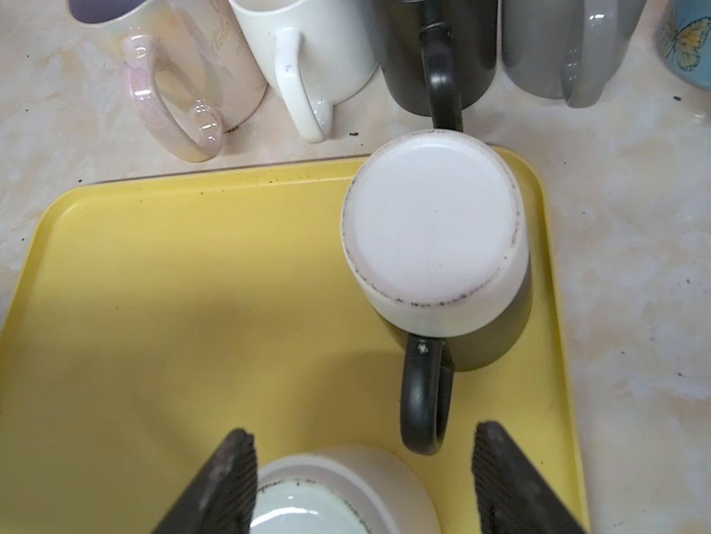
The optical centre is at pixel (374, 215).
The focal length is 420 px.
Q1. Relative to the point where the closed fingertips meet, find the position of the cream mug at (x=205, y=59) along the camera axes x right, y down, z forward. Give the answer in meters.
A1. (-0.104, -0.142, 0.191)

